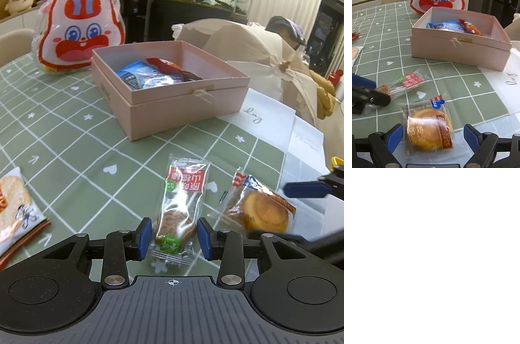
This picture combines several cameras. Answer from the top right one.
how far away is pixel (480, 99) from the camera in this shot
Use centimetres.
Approximately 21.1 centimetres
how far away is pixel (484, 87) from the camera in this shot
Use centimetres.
Approximately 22.9 centimetres
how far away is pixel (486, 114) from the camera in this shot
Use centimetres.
Approximately 19.1 centimetres
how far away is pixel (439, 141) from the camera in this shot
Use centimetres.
Approximately 12.4 centimetres
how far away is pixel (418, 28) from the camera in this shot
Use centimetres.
Approximately 24.2 centimetres
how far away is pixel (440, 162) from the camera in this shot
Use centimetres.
Approximately 14.3 centimetres
